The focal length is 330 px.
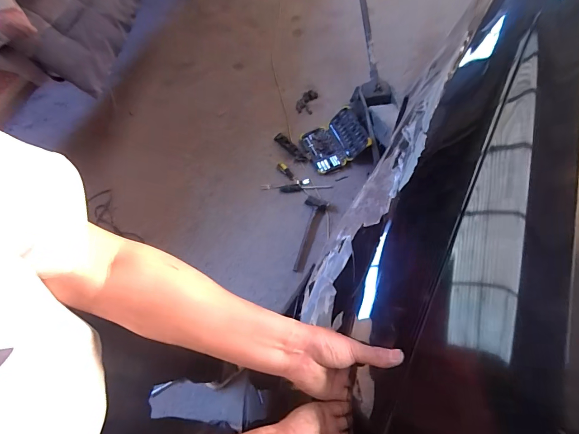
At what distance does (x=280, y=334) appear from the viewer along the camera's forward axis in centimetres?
36.7

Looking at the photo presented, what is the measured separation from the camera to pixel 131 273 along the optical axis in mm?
328

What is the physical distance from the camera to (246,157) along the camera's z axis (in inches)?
66.26

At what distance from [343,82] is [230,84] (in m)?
0.65

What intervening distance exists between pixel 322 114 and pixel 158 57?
0.94m

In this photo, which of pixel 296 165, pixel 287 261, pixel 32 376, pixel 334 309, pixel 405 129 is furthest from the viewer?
pixel 296 165

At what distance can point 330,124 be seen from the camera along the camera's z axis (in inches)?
68.56

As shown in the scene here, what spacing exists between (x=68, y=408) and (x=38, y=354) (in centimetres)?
7.6

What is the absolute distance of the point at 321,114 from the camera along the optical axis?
1.88m

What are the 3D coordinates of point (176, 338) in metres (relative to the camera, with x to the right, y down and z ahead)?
(-0.118, 0.128, 0.345)

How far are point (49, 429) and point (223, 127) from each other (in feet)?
5.33

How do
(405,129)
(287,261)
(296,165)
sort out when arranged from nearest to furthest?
(405,129) → (287,261) → (296,165)

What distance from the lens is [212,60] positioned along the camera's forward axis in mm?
1961

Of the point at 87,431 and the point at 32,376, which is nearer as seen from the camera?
the point at 32,376

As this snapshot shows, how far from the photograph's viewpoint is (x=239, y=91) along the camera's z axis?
1.92 meters

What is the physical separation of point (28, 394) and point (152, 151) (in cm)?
146.7

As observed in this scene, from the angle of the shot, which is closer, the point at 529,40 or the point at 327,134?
the point at 529,40

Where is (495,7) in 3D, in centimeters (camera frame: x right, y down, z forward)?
(51.0, -51.7, 81.4)

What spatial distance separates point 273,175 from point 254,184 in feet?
0.34

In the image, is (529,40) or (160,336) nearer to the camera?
(160,336)

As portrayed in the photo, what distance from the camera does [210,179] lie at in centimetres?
164.7

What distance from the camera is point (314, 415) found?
14.58 inches

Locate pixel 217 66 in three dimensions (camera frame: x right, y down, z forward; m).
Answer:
(-0.429, -0.897, 1.959)
